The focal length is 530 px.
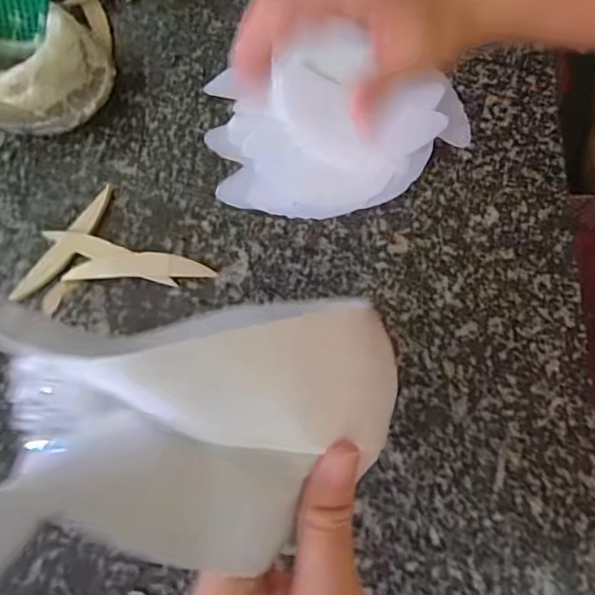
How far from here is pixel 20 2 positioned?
0.330m

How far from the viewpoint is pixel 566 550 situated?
0.938 ft

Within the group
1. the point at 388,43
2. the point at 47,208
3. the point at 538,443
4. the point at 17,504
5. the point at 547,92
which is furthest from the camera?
the point at 47,208

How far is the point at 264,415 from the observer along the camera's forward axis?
0.190 metres

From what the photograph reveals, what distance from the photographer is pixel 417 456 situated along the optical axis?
0.307 m

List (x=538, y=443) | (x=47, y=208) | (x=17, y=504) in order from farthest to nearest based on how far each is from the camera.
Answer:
(x=47, y=208) → (x=538, y=443) → (x=17, y=504)

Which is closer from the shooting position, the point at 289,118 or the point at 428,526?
the point at 428,526

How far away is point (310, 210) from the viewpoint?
0.341 meters

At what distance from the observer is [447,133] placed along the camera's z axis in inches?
12.97

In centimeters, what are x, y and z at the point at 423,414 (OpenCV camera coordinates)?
(7.3, 6.3, 31.0)

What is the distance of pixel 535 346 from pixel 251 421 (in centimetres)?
19.4

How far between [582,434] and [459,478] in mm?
73

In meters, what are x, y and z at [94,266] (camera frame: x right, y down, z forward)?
(-0.119, -0.024, 0.345)

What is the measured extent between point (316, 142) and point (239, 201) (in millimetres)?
64

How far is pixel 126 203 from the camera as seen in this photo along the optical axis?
1.186 ft

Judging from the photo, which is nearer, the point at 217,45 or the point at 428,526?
the point at 428,526

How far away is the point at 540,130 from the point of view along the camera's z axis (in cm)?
32.6

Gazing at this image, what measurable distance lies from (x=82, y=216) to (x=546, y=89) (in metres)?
0.324

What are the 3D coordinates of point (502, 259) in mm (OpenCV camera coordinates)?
(129, -25, 317)

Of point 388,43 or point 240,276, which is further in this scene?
point 240,276

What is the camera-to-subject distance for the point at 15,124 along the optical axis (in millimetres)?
365

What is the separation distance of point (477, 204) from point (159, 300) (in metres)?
0.208

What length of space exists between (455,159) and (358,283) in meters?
0.106
